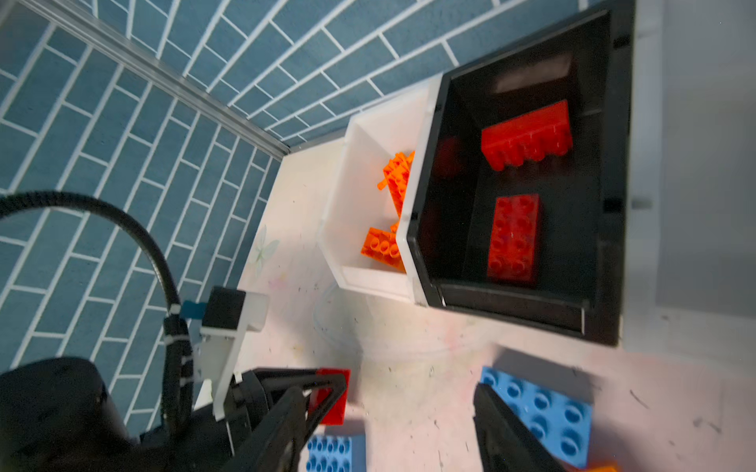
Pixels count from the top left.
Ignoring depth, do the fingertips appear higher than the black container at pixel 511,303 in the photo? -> No.
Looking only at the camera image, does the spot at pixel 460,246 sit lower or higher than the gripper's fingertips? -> In the camera image, the spot at pixel 460,246 appears higher than the gripper's fingertips.
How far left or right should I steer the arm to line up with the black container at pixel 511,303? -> About 85 mm to the right.
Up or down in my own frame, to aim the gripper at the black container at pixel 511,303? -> You'd move down.
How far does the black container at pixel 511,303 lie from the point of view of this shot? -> Close to 176 mm.
